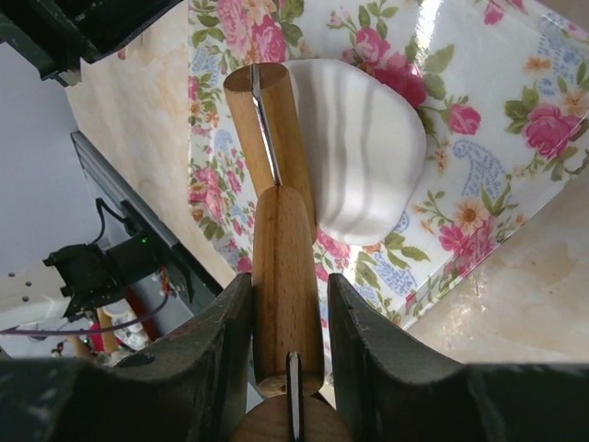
What is the distance between the camera and the spot at [451, 314]?
Answer:
20.9 centimeters
What's the camera depth reading for the spot at [361, 343]?
Answer:
8.1 centimeters
please estimate depth for the spot at [207, 157]
Answer:
34.4 centimeters
